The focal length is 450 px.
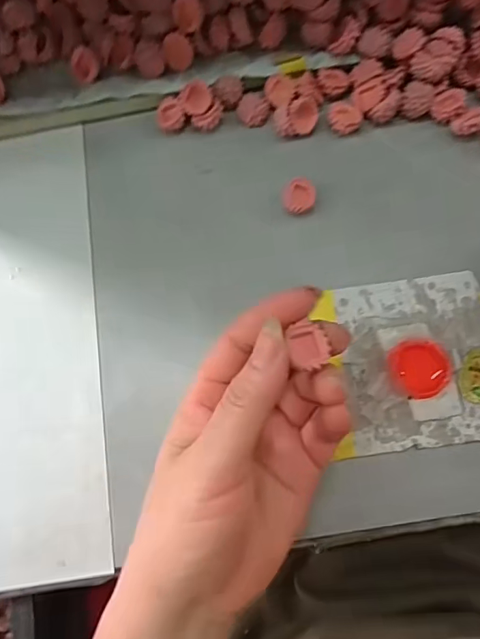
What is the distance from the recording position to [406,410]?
23.1 centimetres

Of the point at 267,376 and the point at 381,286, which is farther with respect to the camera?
the point at 381,286

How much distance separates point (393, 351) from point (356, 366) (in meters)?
0.021

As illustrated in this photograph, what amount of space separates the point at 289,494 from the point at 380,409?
0.065m

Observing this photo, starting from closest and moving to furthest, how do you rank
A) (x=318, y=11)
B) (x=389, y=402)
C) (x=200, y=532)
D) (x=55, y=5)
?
(x=200, y=532), (x=389, y=402), (x=318, y=11), (x=55, y=5)

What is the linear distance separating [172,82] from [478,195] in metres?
0.197

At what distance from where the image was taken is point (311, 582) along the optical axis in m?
0.304

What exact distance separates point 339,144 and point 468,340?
14.0 centimetres

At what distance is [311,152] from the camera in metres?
0.277

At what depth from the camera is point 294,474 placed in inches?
8.09

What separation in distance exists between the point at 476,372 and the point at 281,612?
0.712 feet

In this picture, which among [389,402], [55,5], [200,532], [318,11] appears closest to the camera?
[200,532]

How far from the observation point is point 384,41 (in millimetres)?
266

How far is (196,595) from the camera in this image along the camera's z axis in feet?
0.571

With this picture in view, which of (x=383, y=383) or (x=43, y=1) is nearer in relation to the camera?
(x=383, y=383)

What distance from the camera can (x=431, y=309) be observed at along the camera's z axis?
0.799 ft

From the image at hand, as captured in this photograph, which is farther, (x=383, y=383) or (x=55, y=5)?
(x=55, y=5)

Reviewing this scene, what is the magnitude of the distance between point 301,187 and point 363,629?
0.259 metres

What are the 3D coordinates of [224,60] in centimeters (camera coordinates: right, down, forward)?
(-1.0, -16.3, 28.1)

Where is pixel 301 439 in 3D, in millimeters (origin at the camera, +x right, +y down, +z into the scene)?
(28, 56, 209)

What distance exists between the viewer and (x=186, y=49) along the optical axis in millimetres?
273

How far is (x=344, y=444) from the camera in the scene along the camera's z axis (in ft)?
0.746

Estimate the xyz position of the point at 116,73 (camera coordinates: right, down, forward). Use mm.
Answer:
(-77, -154, 280)
